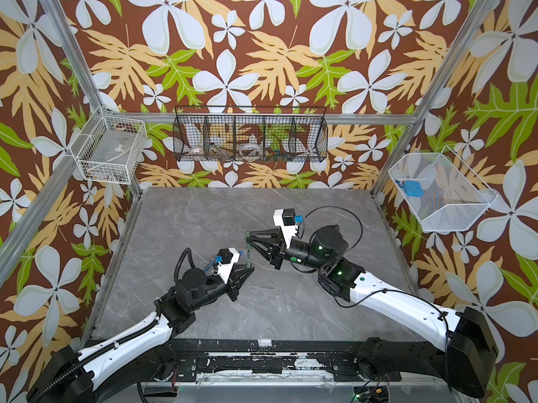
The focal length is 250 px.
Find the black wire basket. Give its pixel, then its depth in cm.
(207, 134), 99.1 cm
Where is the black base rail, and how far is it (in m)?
(200, 360), 0.770 m
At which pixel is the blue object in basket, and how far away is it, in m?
(412, 187), 0.873 m
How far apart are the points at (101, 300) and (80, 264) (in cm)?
18.3
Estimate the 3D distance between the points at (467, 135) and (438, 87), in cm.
22.6
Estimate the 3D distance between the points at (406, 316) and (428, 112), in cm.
81.5
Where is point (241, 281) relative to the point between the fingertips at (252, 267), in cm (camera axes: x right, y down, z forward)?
-3.2, 3.5, -1.9
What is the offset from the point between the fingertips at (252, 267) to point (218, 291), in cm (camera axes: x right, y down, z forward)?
-9.2, 4.7, -7.9
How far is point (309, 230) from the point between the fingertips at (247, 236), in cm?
15.9
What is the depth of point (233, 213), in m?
1.146
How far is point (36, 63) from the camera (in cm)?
66.1
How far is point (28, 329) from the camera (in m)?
0.626
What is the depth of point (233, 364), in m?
0.764
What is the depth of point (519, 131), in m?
0.597
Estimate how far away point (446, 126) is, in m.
0.836
